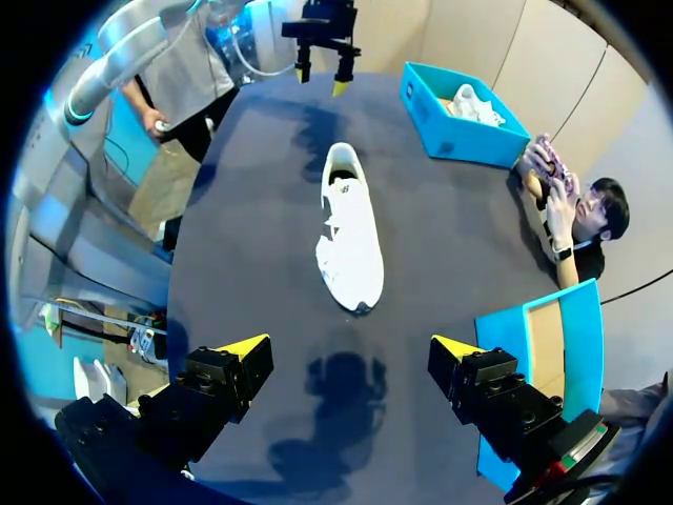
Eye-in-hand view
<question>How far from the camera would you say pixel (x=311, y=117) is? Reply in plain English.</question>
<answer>56.2 centimeters.</answer>
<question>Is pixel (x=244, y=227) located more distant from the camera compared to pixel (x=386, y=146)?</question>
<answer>no</answer>
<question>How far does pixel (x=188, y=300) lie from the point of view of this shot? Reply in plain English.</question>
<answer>I'd estimate 36.8 centimeters.</answer>
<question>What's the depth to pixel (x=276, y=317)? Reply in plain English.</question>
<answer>It's about 36.8 centimeters away.</answer>
